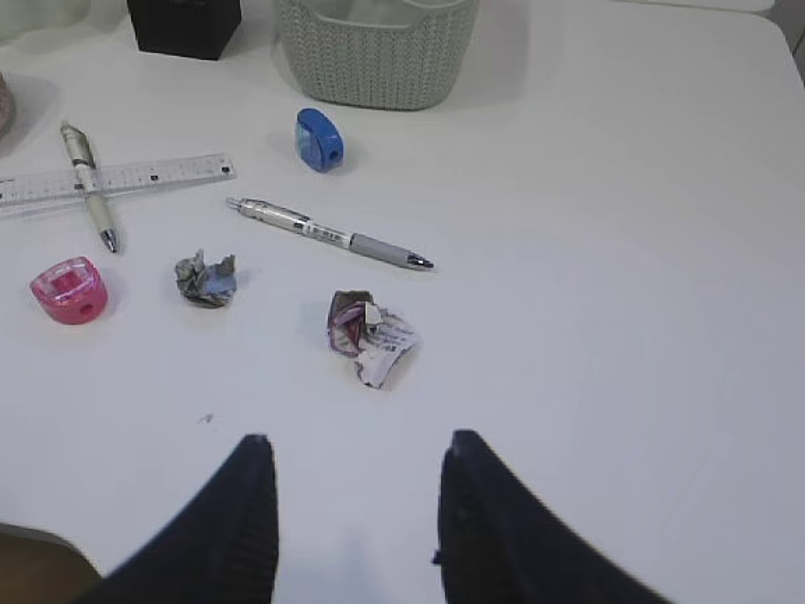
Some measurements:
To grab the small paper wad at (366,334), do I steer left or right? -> Right
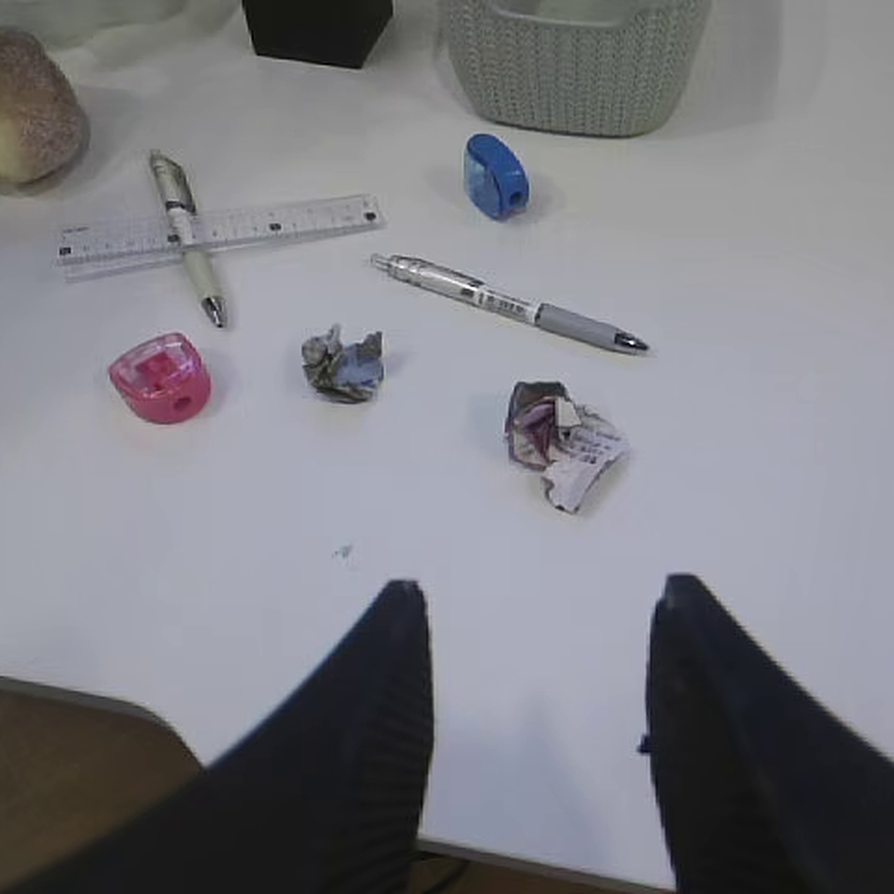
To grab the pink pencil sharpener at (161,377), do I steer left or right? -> Left
